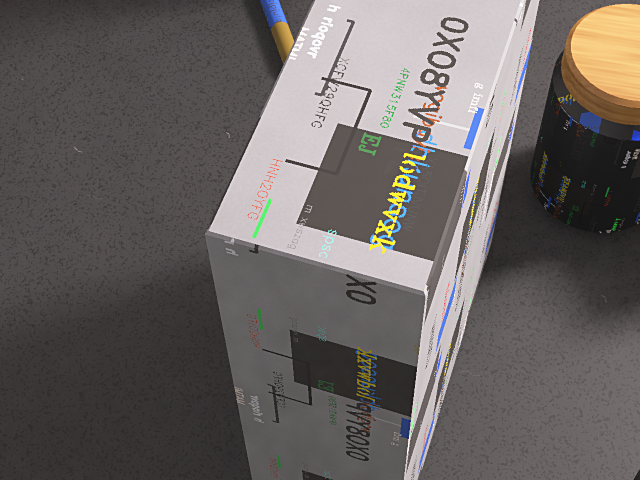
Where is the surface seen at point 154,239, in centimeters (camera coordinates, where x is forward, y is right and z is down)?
(54.1, -7.8, 0.0)

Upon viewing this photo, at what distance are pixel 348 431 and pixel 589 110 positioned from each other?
18.8cm

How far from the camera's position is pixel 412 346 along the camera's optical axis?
30.0 cm

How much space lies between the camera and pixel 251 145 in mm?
301

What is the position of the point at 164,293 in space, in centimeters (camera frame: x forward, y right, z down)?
(52.5, -7.1, 2.5)

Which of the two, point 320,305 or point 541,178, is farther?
point 541,178

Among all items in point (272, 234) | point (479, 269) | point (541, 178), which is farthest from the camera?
point (541, 178)

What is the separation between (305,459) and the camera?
1.299 ft

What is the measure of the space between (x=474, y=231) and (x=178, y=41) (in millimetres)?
271

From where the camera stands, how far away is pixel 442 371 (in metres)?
0.430

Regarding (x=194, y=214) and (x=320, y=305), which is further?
(x=194, y=214)

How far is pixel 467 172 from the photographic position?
0.298 m

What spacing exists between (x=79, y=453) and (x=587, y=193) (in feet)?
0.815

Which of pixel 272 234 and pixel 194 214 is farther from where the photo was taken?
pixel 194 214

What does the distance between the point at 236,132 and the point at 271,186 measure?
28.5cm

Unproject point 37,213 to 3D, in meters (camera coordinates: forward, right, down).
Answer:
(0.550, -0.136, -0.013)

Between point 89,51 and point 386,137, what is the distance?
1.122 feet

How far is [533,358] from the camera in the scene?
504 millimetres

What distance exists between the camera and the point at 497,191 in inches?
18.37

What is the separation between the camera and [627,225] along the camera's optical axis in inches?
20.85

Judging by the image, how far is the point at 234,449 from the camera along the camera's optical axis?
484 mm

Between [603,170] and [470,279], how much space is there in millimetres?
90

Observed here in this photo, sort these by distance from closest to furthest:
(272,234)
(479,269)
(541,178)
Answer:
(272,234) < (479,269) < (541,178)
